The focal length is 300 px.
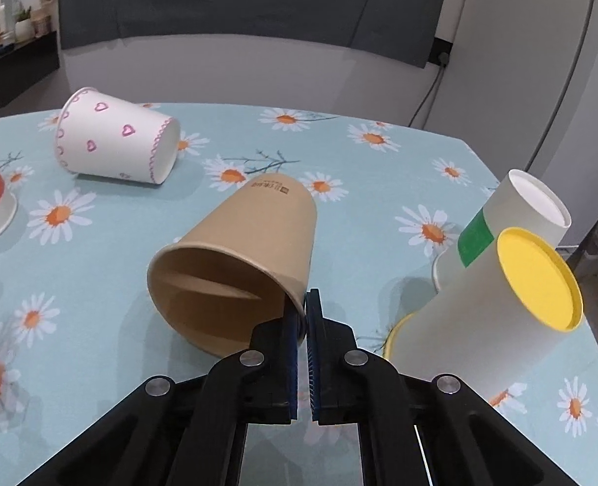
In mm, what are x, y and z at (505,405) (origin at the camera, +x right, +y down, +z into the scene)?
(131, 106, 139)

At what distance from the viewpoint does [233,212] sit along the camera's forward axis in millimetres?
125

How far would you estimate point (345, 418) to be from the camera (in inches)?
2.78

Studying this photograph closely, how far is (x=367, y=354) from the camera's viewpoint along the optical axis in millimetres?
83

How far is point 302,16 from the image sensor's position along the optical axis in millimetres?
635

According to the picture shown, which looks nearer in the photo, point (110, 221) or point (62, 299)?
point (62, 299)

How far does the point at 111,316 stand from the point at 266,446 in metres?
0.107

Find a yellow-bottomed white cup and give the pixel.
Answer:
(492, 320)

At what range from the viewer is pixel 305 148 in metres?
0.292

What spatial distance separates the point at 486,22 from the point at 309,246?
870 millimetres

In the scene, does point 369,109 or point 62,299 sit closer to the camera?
point 62,299

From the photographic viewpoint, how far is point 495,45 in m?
0.529

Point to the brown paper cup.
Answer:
(237, 261)

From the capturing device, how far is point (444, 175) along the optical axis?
1.024 ft

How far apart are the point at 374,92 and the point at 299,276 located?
0.878m

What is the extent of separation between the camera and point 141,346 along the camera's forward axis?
0.136 m

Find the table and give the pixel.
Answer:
(345,133)

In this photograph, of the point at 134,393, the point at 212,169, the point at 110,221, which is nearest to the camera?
the point at 134,393

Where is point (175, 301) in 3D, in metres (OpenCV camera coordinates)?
(-0.060, 0.029, 0.136)

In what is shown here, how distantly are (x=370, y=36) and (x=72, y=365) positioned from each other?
3.010ft
